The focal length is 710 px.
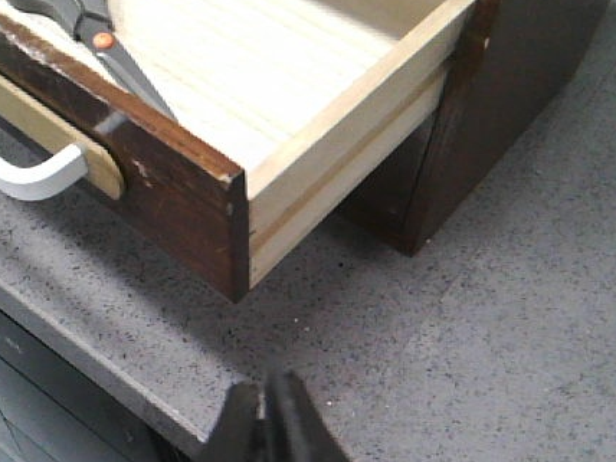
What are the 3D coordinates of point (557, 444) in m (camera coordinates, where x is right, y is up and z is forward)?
(0.129, -0.111, 0.381)

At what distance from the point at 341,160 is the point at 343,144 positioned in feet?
0.04

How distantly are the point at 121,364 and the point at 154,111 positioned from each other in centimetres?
18.2

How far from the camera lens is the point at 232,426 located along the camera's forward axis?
95mm

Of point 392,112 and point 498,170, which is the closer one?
point 392,112

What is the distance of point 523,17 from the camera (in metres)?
0.36

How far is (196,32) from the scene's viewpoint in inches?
15.13

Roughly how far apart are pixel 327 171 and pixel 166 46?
0.455ft

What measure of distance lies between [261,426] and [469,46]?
0.28 metres

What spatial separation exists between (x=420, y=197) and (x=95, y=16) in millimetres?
206

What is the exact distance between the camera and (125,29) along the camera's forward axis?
381 millimetres

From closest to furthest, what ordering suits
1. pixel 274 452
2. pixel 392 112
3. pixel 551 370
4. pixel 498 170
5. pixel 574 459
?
pixel 274 452
pixel 392 112
pixel 574 459
pixel 551 370
pixel 498 170

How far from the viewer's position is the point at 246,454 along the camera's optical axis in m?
0.09

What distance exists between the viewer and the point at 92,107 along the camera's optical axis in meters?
0.26

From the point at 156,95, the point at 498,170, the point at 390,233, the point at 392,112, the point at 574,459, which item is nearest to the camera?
the point at 392,112

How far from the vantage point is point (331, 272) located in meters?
0.44

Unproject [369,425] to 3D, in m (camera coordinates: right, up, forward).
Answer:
(0.032, -0.102, 0.376)

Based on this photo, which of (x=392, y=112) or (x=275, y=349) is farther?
(x=275, y=349)

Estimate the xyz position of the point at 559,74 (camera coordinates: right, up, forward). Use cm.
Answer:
(17.8, 11.1, 52.4)

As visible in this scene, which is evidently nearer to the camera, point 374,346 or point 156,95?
point 156,95

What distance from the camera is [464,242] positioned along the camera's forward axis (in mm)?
464

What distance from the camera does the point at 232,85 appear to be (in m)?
0.36

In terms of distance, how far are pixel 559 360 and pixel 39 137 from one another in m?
0.30
